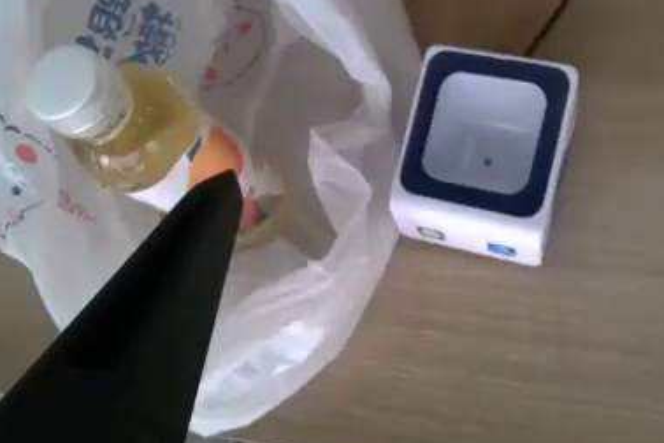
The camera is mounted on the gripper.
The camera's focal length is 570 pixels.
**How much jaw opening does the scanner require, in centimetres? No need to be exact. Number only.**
9

